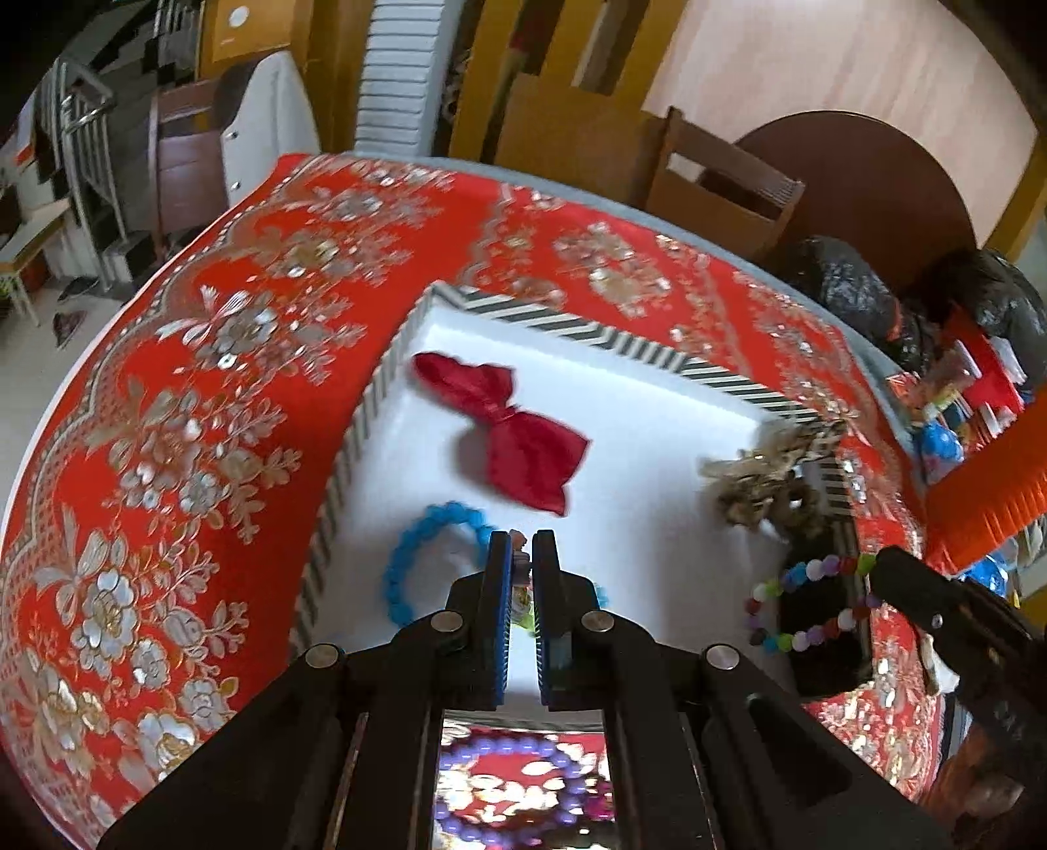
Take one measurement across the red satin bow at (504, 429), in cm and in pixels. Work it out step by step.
Actual size ≈ 10.0 cm
Edge pixels: (421, 353), (564, 484)
Size in the image = √((564 - 421)² + (484 - 353)²) = 194 px
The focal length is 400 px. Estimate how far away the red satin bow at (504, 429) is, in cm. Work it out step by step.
Distance = focal length × actual size / size in the image = 400 × 10.0 / 194 = 20.6 cm
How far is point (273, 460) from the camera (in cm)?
18.5
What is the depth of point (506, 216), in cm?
38.9
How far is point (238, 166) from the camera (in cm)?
53.6
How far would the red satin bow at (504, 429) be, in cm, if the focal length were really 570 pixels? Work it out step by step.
Distance = focal length × actual size / size in the image = 570 × 10.0 / 194 = 29.4 cm
